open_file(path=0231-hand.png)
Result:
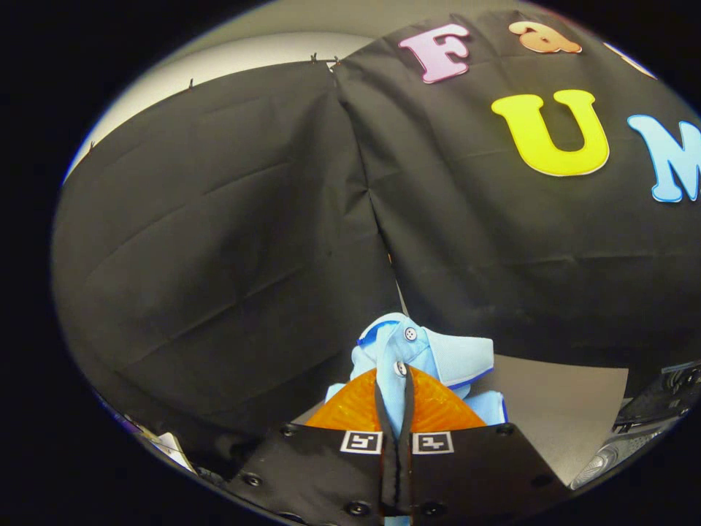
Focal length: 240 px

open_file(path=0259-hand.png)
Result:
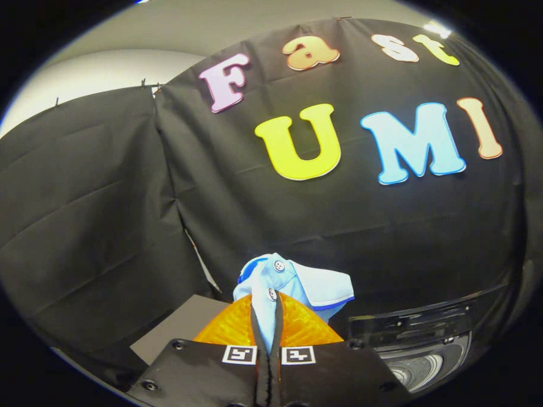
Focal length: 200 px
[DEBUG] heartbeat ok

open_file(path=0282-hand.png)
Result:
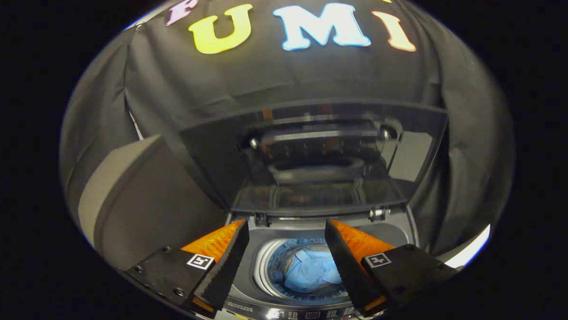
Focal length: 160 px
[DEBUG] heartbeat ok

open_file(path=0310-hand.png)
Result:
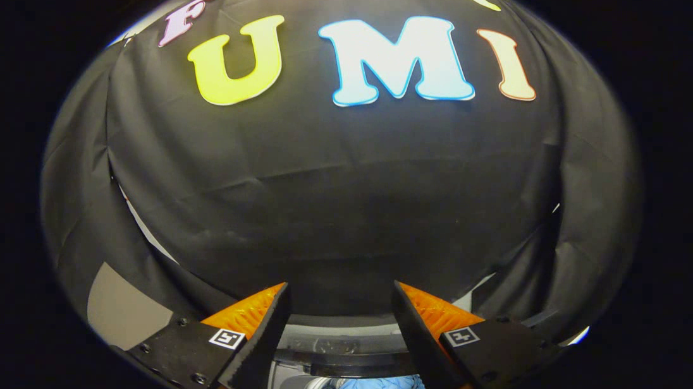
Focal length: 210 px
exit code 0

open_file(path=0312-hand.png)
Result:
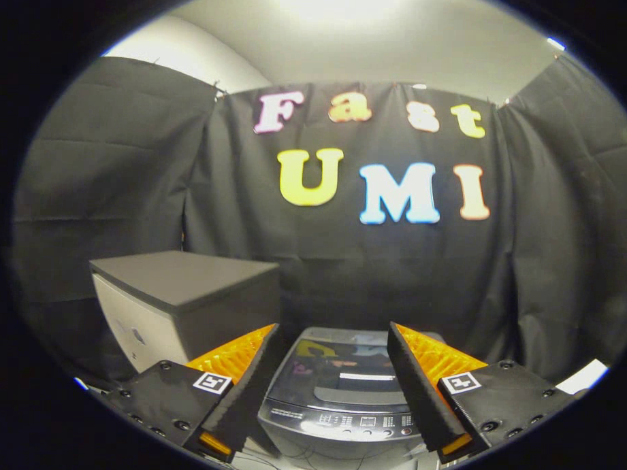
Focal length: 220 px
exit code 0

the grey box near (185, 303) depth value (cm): 24.0
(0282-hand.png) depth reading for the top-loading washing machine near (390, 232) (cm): 21.3
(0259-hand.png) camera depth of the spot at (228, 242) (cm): 87.8
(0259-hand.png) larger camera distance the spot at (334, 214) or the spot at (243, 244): spot at (243, 244)
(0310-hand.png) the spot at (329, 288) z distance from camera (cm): 85.1
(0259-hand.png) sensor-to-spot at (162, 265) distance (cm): 74.5
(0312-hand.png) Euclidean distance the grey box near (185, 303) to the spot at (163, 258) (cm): 33.0
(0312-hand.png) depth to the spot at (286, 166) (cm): 106.1
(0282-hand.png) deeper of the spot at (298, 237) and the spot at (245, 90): spot at (245, 90)
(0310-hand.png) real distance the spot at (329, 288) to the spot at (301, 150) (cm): 69.8
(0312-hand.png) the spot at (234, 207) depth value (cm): 105.1
